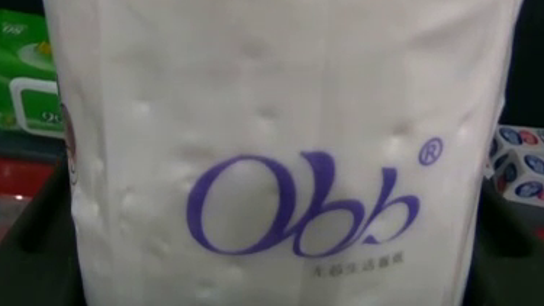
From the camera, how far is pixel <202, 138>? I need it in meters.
It's about 0.061 m away.
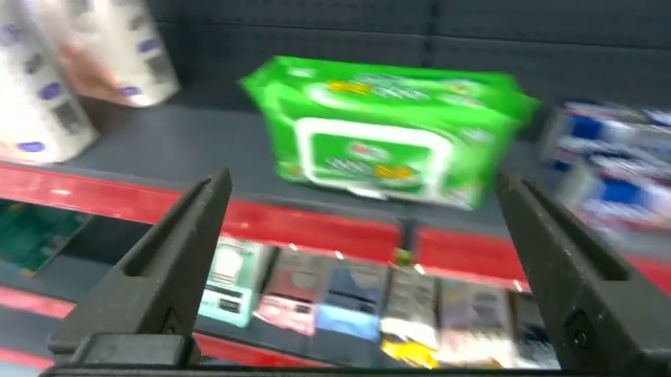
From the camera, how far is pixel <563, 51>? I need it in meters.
It's about 0.431 m away.
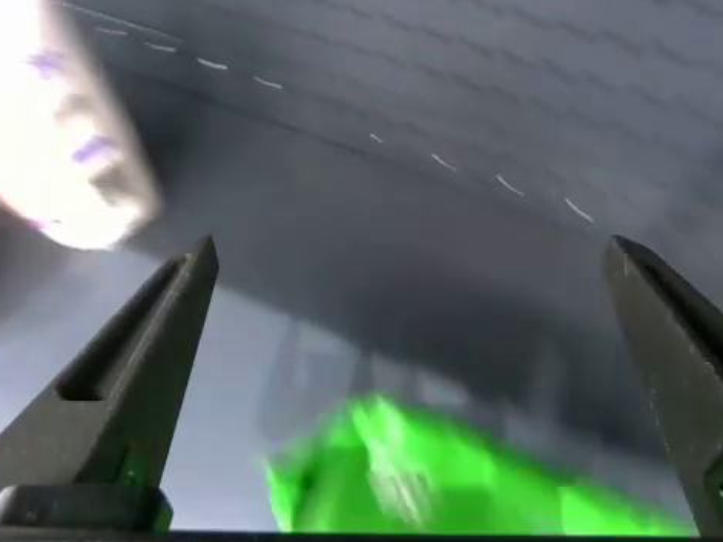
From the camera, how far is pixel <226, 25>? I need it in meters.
It's about 0.354 m away.
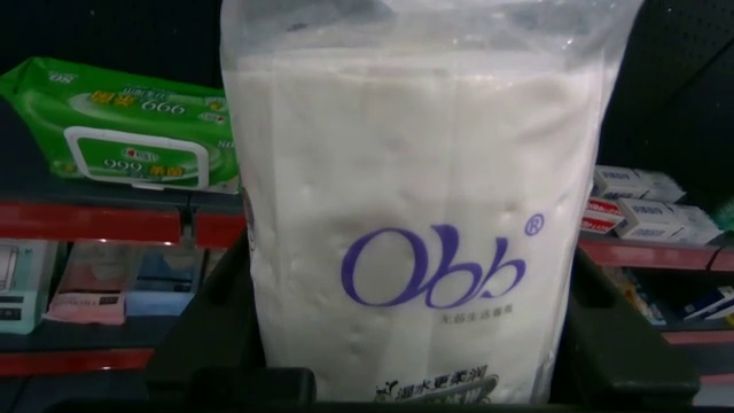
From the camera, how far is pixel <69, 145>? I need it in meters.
It's about 0.331 m away.
